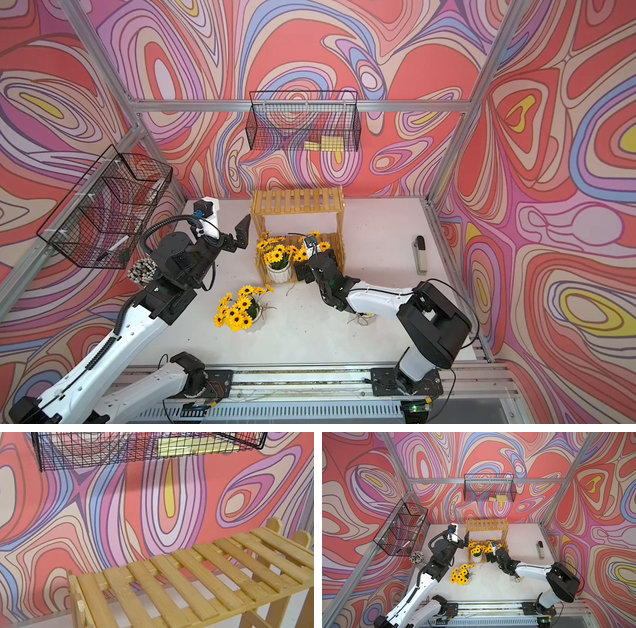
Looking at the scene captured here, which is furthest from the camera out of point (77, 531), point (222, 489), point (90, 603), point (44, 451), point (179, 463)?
point (222, 489)

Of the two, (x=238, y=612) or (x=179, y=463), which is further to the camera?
(x=179, y=463)

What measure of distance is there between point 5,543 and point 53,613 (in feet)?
0.724

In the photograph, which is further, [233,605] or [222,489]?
[222,489]

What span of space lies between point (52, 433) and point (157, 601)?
0.377 m

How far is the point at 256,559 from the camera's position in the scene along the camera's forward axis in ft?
1.125

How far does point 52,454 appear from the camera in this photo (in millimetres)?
468

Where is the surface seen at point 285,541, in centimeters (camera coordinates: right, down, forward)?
(15.8, 1.3, 38.1)

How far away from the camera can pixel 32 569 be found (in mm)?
555

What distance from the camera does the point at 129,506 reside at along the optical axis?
2.041 ft

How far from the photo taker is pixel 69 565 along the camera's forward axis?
602 mm

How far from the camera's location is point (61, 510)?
0.539 m

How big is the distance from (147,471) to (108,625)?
1.413 ft

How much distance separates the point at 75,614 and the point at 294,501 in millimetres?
803

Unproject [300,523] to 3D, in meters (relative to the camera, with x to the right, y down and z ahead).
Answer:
(0.432, -0.019, 0.941)

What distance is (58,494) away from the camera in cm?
52.4

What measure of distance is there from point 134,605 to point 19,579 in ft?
1.354

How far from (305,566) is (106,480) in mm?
382

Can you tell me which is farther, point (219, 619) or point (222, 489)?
point (222, 489)

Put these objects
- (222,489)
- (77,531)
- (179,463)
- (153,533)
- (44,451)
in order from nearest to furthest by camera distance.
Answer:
(44,451)
(77,531)
(179,463)
(153,533)
(222,489)

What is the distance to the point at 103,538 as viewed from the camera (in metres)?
0.621

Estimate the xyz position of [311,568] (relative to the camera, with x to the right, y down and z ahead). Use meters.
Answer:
(0.166, 0.040, 0.341)

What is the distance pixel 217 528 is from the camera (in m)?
0.785
